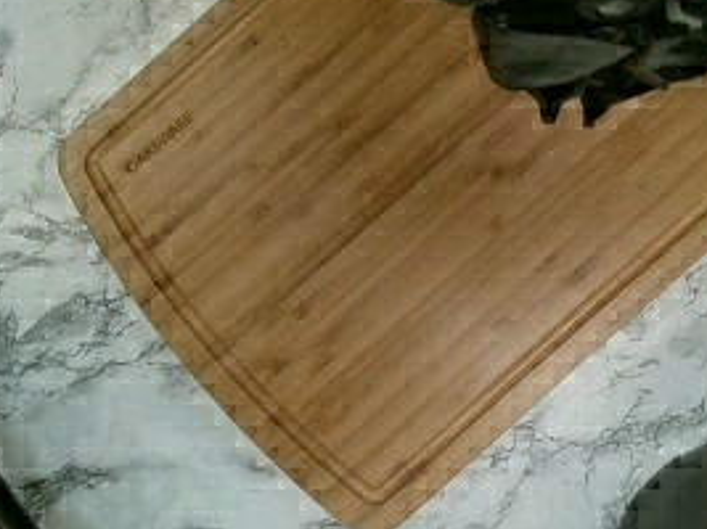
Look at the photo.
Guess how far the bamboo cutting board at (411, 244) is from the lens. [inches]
18.0 in.

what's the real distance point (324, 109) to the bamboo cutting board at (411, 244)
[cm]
9.3 cm.

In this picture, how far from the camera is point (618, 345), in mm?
453 mm.

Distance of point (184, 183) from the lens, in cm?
48.5 cm.

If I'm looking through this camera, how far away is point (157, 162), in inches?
19.2 in.

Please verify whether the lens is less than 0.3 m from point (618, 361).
Nope.

